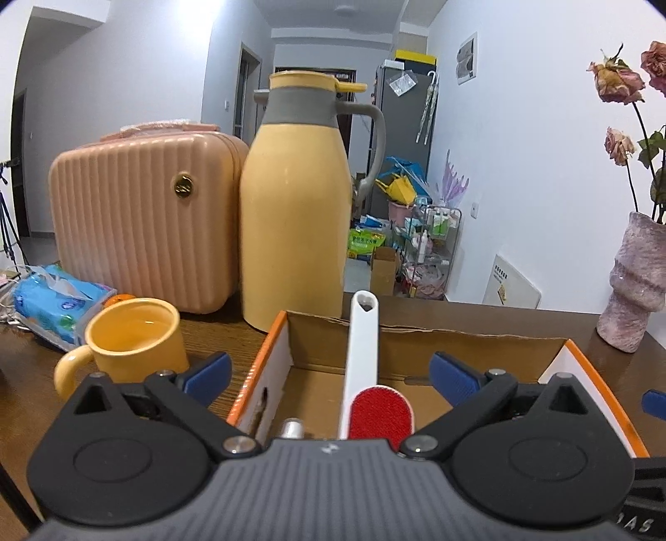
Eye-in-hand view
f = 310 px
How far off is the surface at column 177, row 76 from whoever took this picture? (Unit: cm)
Around 199.6 cm.
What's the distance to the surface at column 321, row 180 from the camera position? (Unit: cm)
Maybe 32.7 cm.
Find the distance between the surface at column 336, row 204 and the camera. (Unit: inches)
13.7 in or so.
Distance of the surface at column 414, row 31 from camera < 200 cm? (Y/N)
N.
